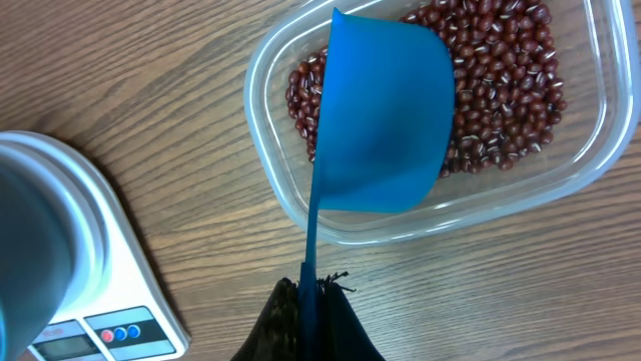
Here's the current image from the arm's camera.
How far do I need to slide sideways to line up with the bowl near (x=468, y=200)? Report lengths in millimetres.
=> Right: 73 mm.
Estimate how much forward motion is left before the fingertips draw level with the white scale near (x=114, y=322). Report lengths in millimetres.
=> 126 mm.
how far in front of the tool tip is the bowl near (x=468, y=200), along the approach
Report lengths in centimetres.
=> 6.8 cm.
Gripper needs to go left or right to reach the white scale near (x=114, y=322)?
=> Left.
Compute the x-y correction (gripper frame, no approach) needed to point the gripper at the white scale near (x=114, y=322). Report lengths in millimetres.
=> Left: 174 mm / down: 154 mm.
